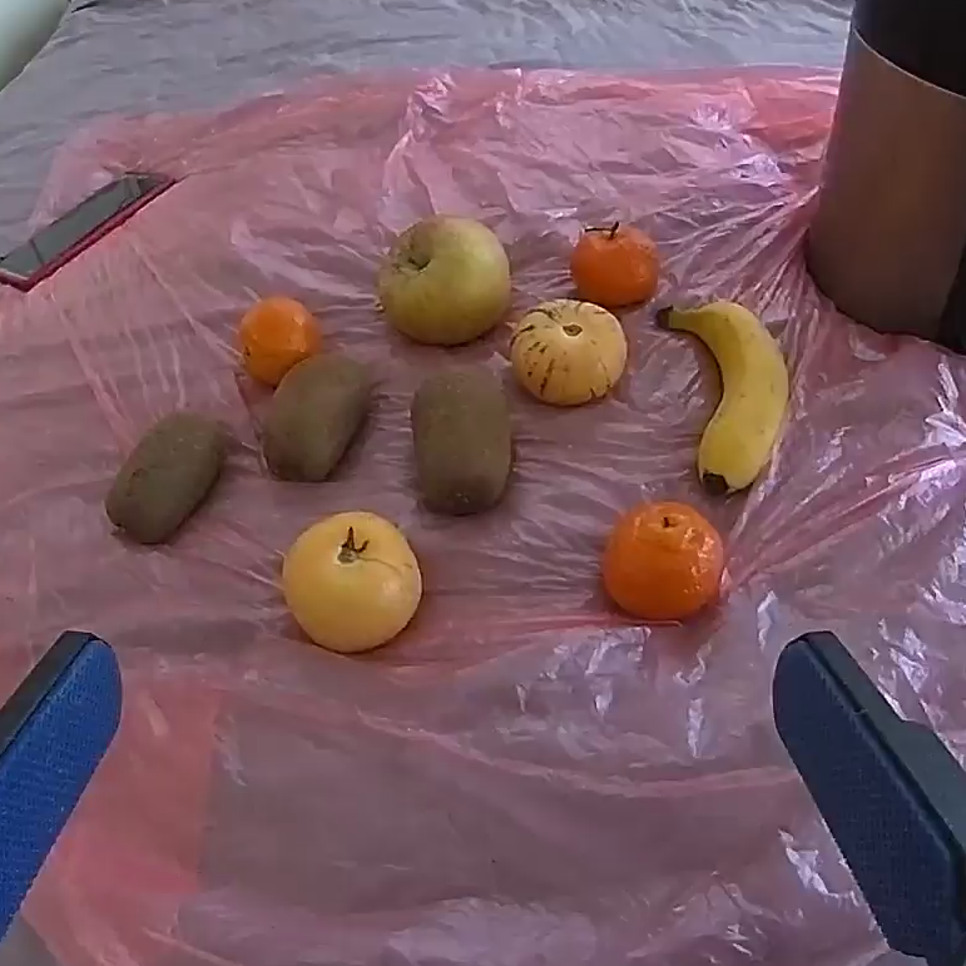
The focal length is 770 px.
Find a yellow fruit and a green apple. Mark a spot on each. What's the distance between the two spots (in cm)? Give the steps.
Yellow fruit: at (355, 581), depth ≈ 26.9 cm
Green apple: at (442, 277), depth ≈ 37.6 cm
Offset across the image ≈ 13.1 cm
Depth offset = 37.6 − 26.9 = 10.7 cm
Distance = √(offset across the image² + depth offset²) = √(13.1² + 10.7²) = 16.9 cm
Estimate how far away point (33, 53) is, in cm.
143.4
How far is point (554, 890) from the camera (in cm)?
19.2
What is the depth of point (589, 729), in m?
0.231
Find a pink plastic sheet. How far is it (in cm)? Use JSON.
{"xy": [437, 821], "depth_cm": 21.3}
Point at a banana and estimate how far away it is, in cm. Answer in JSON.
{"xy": [741, 389], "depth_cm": 32.6}
